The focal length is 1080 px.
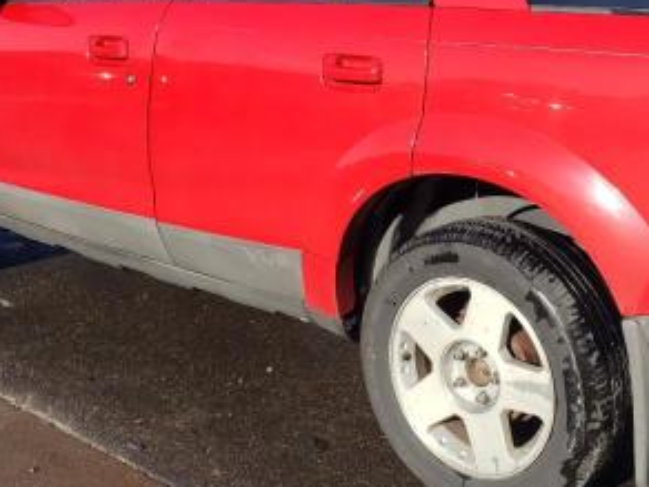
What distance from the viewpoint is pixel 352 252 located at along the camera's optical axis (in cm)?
318

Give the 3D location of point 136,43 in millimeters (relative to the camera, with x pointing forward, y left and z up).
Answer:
(3577, 604, 651)

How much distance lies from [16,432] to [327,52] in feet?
5.25

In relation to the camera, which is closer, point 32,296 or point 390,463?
point 390,463

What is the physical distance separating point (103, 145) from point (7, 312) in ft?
3.89

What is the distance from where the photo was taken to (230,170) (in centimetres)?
337

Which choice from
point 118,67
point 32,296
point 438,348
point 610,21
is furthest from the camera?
point 32,296

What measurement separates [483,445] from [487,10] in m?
1.15

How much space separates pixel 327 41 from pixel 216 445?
1298mm

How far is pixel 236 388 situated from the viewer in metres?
3.86

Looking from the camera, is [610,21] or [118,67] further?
[118,67]

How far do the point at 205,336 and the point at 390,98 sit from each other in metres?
1.74

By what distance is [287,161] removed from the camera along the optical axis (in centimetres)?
318

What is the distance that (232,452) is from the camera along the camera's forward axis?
340 cm

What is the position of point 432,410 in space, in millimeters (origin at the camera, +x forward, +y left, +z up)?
(3003, -298, -456)

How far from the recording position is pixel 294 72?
311cm

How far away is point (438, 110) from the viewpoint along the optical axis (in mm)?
2762

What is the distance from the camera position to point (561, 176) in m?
2.53

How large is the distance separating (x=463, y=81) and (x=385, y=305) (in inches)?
26.8

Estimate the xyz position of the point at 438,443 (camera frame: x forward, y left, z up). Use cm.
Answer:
(301, -32, -55)

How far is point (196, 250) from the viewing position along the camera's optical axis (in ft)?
11.8

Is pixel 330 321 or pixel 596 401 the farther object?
pixel 330 321

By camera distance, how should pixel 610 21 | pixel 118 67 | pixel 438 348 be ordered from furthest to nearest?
pixel 118 67 → pixel 438 348 → pixel 610 21
